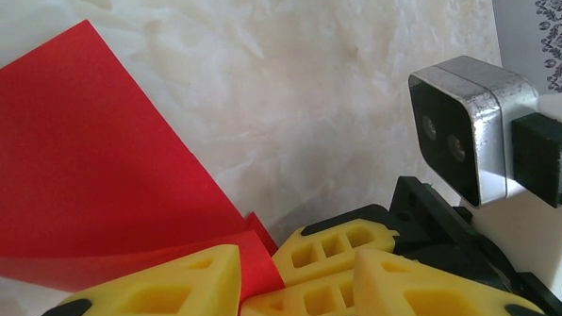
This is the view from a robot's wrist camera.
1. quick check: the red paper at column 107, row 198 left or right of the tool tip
left
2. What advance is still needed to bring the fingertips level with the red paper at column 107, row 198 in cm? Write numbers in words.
two centimetres
